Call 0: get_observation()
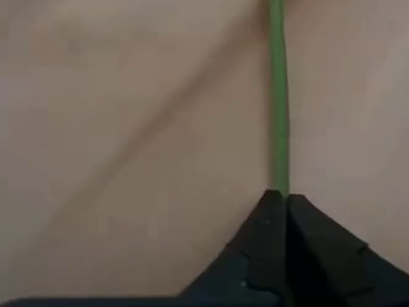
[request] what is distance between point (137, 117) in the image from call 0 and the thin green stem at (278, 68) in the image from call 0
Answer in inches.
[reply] Around 1.7 inches.
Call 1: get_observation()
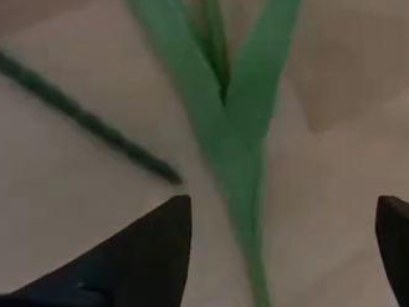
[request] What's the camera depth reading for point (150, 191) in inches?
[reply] Around 4.9 inches.
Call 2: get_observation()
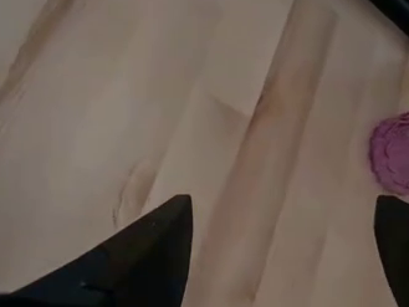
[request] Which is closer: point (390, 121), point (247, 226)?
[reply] Point (247, 226).
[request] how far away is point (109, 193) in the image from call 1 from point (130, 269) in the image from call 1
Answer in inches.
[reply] Around 2.2 inches.
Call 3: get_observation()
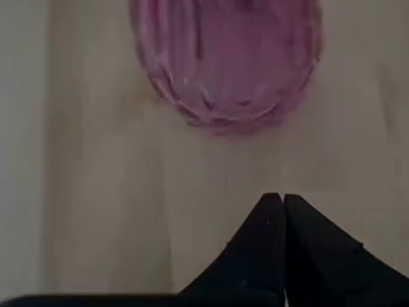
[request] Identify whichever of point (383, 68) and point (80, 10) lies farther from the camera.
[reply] Point (80, 10).
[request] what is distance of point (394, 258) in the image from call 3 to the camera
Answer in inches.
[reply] Around 5.7 inches.
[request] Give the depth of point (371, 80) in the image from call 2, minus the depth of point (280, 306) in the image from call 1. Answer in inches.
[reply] 7.8 inches.
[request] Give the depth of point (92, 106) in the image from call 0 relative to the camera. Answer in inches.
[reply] Around 4.2 inches.
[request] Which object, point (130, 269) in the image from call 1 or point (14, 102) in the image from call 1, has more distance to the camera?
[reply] Point (14, 102) in the image from call 1.
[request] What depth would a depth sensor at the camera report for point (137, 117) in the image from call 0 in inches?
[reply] Around 4.2 inches.
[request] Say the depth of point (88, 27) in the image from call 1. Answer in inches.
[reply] Around 4.6 inches.
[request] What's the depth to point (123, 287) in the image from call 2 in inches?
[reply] Around 2.5 inches.
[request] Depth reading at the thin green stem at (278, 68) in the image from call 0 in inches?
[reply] Around 4.6 inches.
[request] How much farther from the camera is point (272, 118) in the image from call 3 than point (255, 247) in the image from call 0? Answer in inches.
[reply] 3.5 inches.
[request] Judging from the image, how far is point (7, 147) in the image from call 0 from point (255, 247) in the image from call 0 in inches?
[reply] Around 2.6 inches.
